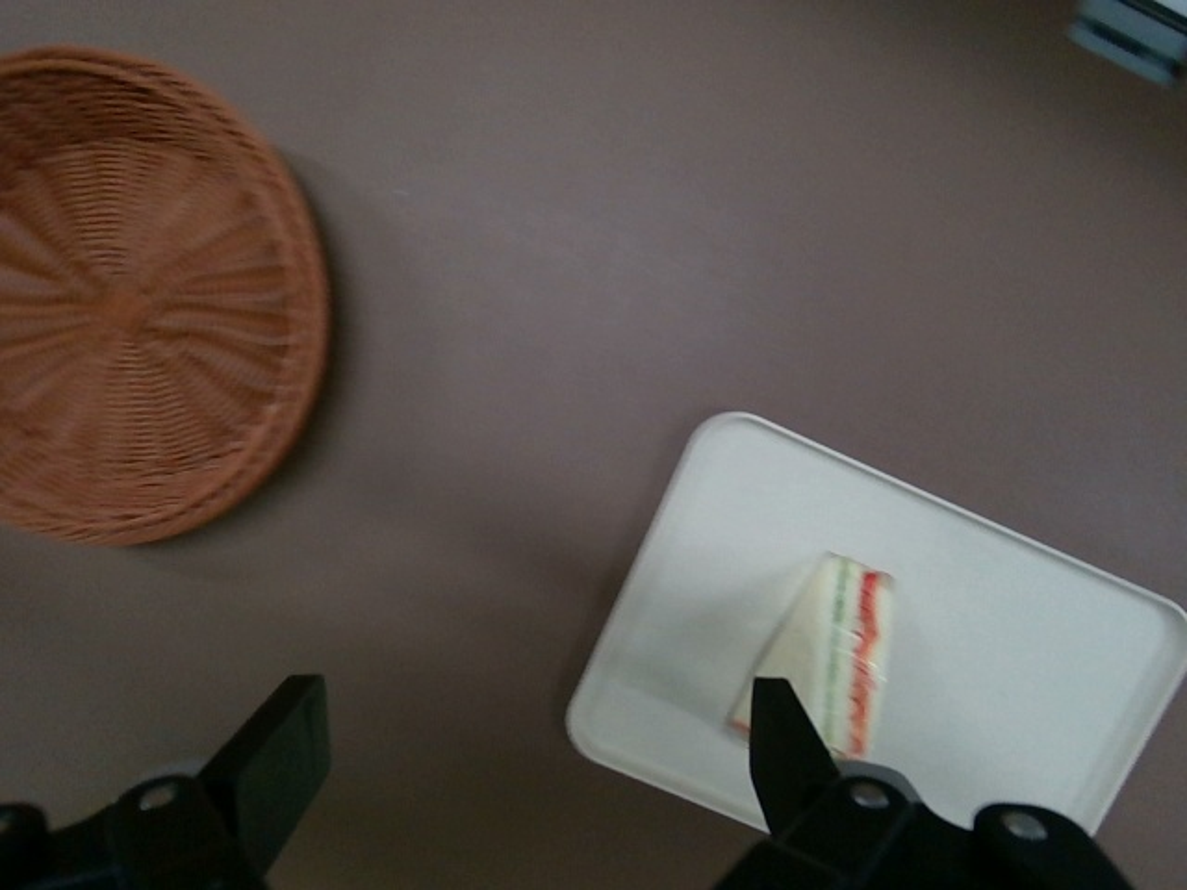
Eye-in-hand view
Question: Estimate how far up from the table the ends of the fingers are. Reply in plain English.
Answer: I'd estimate 329 millimeters.

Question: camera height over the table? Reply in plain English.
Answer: It's 486 millimeters up.

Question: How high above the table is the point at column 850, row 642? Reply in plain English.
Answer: Its height is 42 millimeters.

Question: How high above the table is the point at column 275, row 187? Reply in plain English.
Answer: It's 57 millimeters up.

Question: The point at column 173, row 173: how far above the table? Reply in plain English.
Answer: It's 16 millimeters up.

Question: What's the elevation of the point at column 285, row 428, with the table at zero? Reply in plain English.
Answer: It's 51 millimeters up.

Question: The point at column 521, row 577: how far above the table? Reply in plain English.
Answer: Its height is 0 millimeters.

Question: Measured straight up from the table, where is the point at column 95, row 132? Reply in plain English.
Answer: It's 22 millimeters up.

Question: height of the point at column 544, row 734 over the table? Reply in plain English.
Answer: It's 0 millimeters up.

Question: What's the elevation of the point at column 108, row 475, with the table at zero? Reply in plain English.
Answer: Its height is 21 millimeters.

